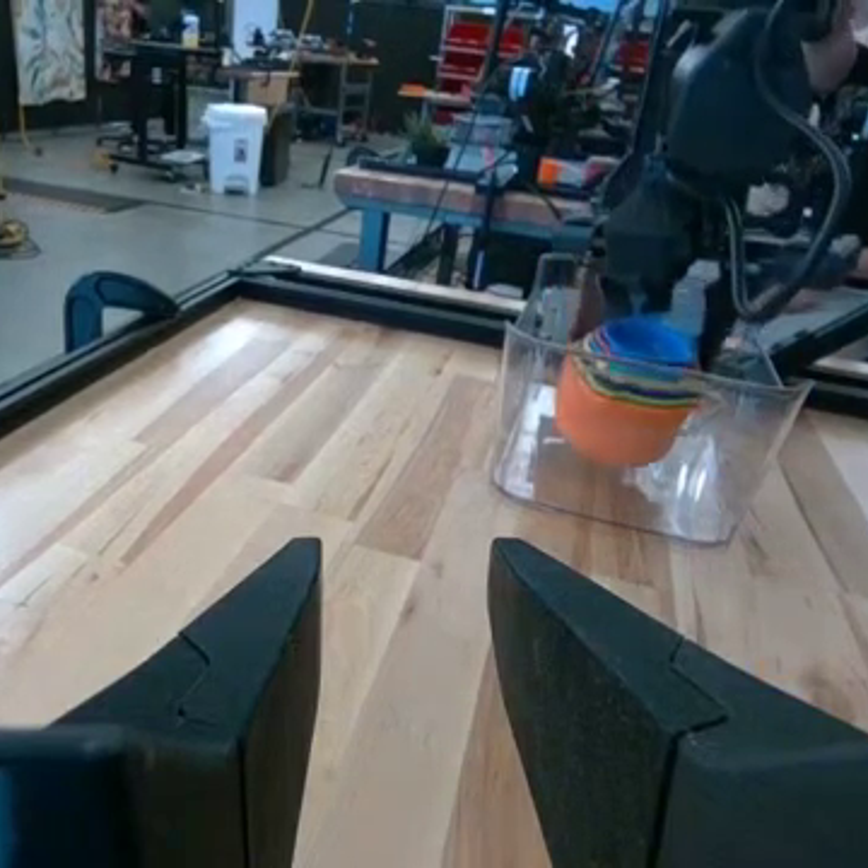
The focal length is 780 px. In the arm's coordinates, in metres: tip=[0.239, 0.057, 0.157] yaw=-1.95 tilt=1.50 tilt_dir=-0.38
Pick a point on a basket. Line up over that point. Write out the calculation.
Basket: at (702, 459)
Where the gripper would land: below the picture
Error right in the picture ≈ 0.200 m
Error up in the picture ≈ 0.306 m
Picture right, in the arm's axes = (cos(yaw), sin(yaw)) = (cos(-1.95), sin(-1.95)) = (-0.370, -0.929)
Picture up, in the arm's axes = (-sin(yaw), cos(yaw)) = (0.929, -0.370)
Move = error right · picture right + error up · picture up = 0.200 · (-0.370, -0.929) + 0.306 · (0.929, -0.370) = (0.210, -0.299) m
New position = tip + move = (0.239, 0.057) + (0.210, -0.299) = (0.449, -0.242) m
Distance to move = √(0.210² + (-0.299)²) = 0.365 m
Lined up to begin with (within 0.02 m)? 0.365 ≥ 0.02, so no
